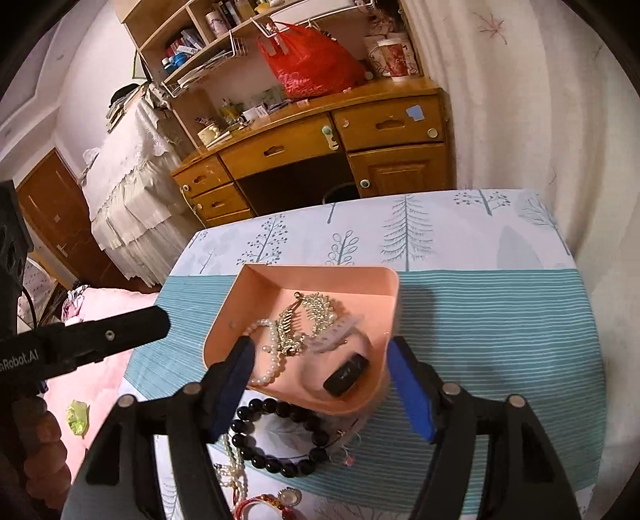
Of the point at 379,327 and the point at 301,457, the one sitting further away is the point at 379,327.
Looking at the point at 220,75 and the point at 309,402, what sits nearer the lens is the point at 309,402.
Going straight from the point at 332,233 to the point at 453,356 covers 21.9 centimetres.
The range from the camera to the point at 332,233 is 32.9 centimetres.
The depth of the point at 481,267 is 21.6 centimetres.
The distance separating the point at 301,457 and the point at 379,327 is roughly 14.0 centimetres.
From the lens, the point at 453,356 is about 17.9 centimetres away.
